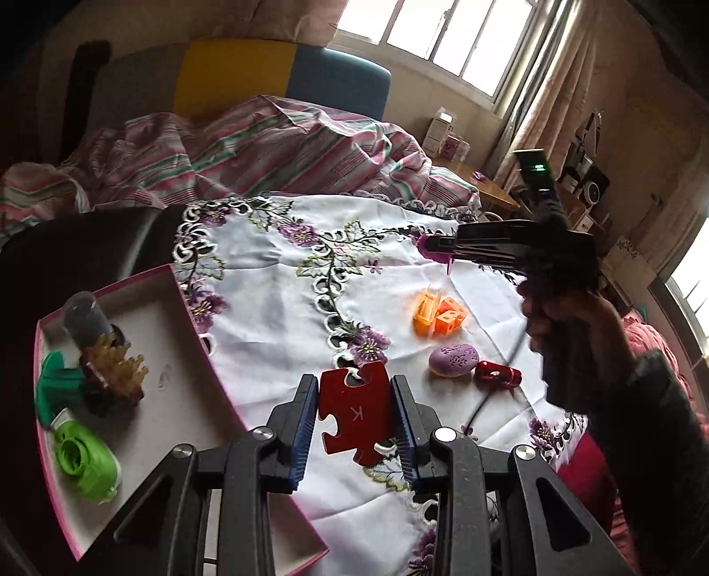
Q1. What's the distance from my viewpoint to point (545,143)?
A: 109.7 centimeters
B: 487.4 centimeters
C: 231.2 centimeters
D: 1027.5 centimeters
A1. A

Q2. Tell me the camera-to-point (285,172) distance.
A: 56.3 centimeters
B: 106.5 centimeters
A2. A

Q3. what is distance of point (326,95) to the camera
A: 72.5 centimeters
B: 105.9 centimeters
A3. A

